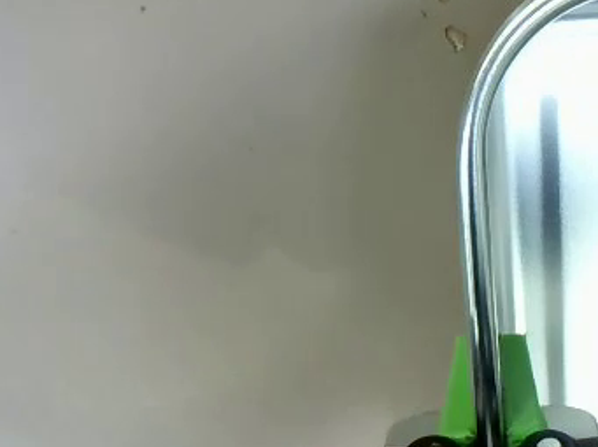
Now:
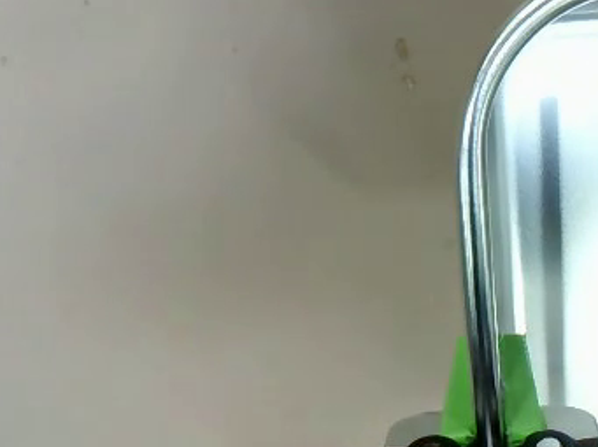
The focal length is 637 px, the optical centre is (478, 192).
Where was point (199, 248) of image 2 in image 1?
[132, 332]
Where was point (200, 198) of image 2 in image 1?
[120, 259]
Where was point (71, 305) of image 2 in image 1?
out of view
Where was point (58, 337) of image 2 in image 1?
out of view
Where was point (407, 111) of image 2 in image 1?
[455, 92]
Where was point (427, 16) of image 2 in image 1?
out of view
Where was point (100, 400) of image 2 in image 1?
out of view
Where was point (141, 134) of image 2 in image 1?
[18, 162]
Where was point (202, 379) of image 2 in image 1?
out of view
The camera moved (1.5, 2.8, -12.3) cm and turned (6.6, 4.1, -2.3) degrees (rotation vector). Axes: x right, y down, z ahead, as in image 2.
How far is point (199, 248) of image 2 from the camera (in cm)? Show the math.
In image 1: (132, 332)
Lens distortion: too large to triangulate
Depth by eye ≈ 27.2 cm
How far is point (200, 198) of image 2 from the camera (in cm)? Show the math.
In image 1: (120, 259)
Lens distortion: too large to triangulate
Depth by eye ≈ 26.7 cm
